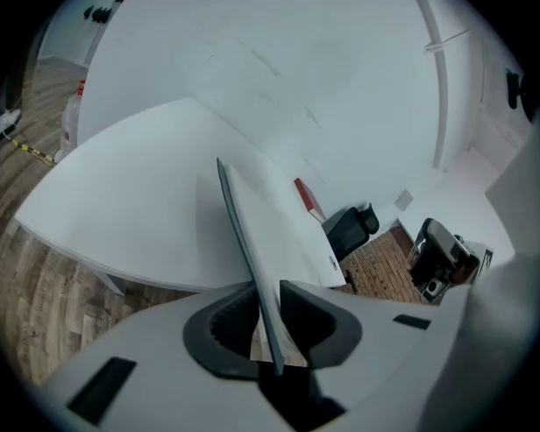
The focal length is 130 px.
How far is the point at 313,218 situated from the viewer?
0.63 m

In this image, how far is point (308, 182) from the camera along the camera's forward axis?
0.78 m

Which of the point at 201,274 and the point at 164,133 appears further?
the point at 164,133

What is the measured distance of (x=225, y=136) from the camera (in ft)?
1.22

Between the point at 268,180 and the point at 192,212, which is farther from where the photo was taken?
the point at 268,180

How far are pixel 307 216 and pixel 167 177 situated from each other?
505 millimetres

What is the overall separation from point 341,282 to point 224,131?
2.267 feet

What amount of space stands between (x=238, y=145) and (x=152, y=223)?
389 mm

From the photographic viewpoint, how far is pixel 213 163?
0.24m

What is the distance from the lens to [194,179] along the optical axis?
18.0 cm

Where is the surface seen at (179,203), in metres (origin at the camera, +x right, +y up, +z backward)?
(-0.108, 0.015, -0.139)

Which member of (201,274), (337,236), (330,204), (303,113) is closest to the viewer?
(201,274)

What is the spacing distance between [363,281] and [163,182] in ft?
6.18

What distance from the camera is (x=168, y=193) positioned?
134mm

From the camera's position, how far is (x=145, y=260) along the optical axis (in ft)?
0.27

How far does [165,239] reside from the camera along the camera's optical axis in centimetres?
10.6

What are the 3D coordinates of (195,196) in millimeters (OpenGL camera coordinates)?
(-101, 27, -166)

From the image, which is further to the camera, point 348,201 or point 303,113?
point 348,201

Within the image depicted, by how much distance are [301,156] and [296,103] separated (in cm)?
25.5

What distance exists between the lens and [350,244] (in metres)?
1.16

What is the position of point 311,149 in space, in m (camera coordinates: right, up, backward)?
(0.213, 0.341, -0.622)

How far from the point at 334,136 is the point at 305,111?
20.4cm

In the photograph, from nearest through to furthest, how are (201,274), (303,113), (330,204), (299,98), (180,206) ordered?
(201,274), (180,206), (299,98), (303,113), (330,204)
